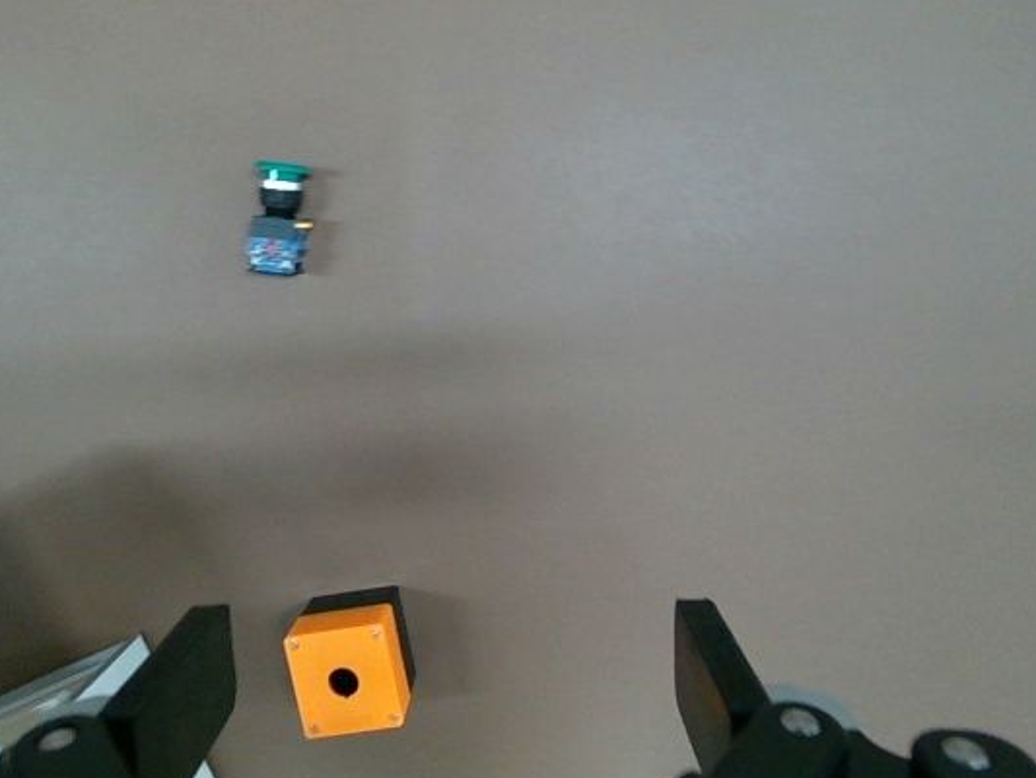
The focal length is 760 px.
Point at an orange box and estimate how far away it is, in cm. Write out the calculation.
Pixel: (346, 648)
Edge pixels: (339, 596), (360, 732)
Size in pixels = √((360 - 339)² + (732 - 596)²) = 138 px
Real size ≈ 9.6 cm
Distance from the camera = focal length × real size / size in pixels = 760 × 9.6 / 138 = 52.9 cm
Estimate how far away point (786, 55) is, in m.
0.52
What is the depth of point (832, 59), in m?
0.52
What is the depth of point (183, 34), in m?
0.54
